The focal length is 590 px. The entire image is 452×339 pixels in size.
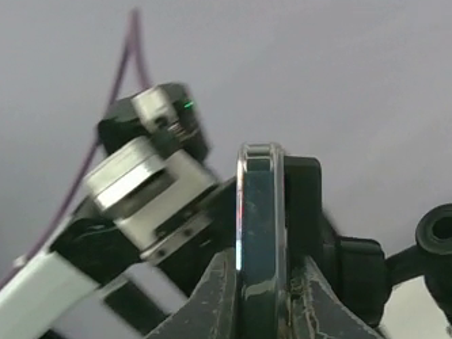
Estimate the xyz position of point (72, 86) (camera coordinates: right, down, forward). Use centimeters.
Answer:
(-20.1, -10.9, 80.2)

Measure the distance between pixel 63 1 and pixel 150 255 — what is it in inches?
19.92

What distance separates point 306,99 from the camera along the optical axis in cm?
82.1

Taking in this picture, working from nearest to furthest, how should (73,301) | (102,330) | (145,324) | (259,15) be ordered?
1. (145,324)
2. (73,301)
3. (259,15)
4. (102,330)

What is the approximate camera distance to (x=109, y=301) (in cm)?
34.3

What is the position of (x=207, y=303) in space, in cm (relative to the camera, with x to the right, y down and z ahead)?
(-0.3, 2.4, 10.6)

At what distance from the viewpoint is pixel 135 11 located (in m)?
0.772

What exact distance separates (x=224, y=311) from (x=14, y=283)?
459 millimetres

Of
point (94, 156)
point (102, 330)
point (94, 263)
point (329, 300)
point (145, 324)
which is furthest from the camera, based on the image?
point (102, 330)

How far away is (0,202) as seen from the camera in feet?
2.803

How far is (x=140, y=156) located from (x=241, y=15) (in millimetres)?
480

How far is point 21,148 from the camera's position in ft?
2.718

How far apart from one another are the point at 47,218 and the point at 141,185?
566 mm

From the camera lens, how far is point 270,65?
803 mm

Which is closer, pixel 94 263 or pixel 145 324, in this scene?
pixel 145 324

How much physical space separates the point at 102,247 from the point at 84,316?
0.490 meters

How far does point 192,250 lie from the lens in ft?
1.209

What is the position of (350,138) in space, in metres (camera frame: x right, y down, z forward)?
(0.182, -0.044, 0.843)

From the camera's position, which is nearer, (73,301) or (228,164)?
(73,301)

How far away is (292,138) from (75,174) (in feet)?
1.019

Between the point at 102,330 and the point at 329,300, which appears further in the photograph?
the point at 102,330

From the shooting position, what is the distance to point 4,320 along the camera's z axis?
538 mm

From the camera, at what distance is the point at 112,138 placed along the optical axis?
0.418m
